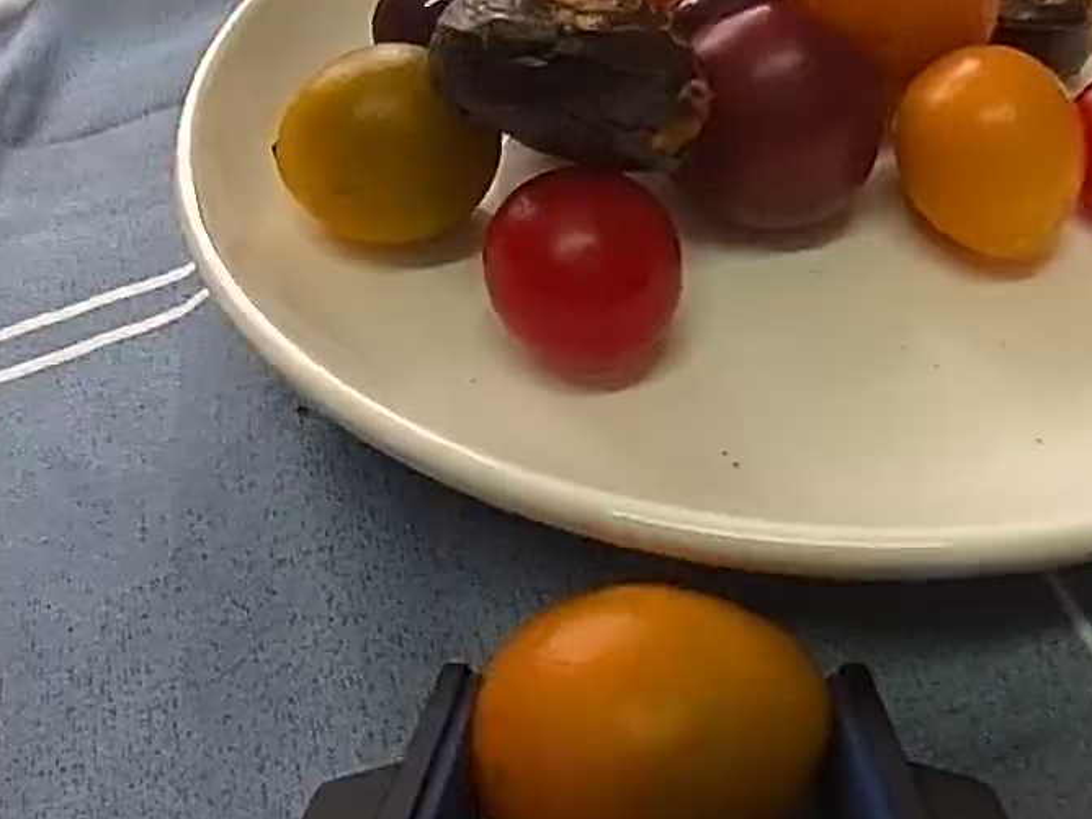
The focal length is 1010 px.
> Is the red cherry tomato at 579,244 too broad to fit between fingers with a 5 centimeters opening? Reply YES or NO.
NO
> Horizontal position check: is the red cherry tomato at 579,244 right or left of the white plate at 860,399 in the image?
Left
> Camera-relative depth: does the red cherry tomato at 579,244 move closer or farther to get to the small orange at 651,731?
Closer
